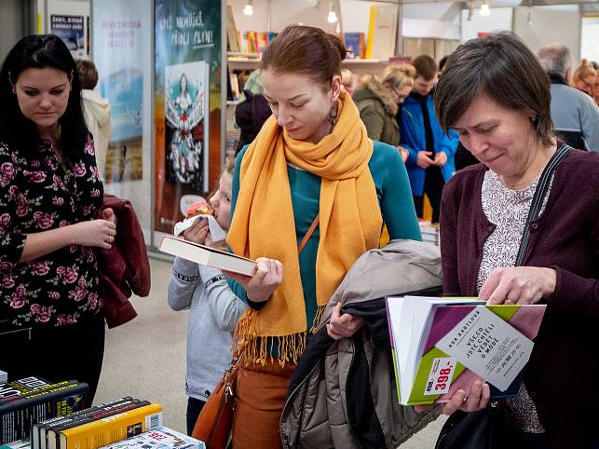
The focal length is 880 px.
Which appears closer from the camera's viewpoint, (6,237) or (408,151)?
(6,237)

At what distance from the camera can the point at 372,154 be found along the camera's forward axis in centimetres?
230

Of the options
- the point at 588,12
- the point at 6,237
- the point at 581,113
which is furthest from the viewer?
the point at 588,12

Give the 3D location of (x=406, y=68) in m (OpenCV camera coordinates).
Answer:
(0.94, -1.36, 7.66)

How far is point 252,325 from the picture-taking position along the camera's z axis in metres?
2.24

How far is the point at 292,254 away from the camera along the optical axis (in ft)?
7.18

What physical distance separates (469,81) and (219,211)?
1.26 meters

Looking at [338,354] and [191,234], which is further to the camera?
[191,234]

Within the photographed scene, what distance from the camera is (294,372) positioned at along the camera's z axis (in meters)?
2.13

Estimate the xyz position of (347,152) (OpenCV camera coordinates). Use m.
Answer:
(0.12, -0.18, 2.21)

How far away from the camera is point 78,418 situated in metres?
1.94

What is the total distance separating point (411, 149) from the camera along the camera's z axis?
7.77m

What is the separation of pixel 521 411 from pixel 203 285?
1.34m

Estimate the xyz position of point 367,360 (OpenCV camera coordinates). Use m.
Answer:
(0.16, 0.33, 2.09)

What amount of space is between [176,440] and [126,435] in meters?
0.12

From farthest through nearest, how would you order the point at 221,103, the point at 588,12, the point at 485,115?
the point at 588,12 > the point at 221,103 > the point at 485,115

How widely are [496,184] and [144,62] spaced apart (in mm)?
6682

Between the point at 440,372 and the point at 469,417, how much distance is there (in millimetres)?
261

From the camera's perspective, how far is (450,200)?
1854mm

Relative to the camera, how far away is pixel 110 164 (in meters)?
8.48

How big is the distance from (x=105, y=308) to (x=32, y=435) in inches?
38.6

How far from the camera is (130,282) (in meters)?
3.01

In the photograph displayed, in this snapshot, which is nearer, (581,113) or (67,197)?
(67,197)
